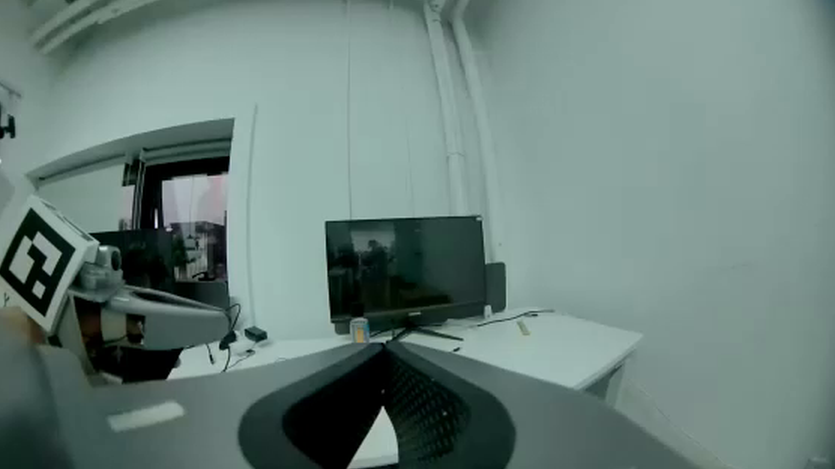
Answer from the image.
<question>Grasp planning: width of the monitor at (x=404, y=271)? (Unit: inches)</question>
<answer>14.3 in</answer>
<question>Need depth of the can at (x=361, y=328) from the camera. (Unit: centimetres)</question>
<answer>61.4 cm</answer>
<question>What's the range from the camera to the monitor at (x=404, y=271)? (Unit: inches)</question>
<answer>31.7 in</answer>
